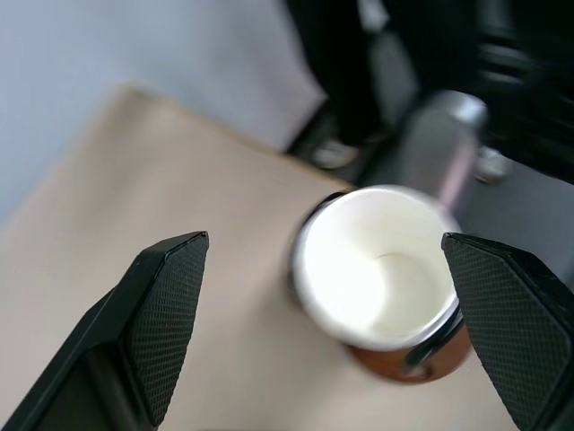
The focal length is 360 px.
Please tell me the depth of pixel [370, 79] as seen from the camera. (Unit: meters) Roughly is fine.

0.87 meters

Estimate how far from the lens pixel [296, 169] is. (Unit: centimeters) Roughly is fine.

34 centimeters

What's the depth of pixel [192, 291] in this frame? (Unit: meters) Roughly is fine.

0.09 meters

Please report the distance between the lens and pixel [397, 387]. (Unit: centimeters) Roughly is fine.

24 centimeters

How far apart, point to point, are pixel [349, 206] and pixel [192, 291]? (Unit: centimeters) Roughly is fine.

13 centimeters

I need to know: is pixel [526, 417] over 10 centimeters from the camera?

No

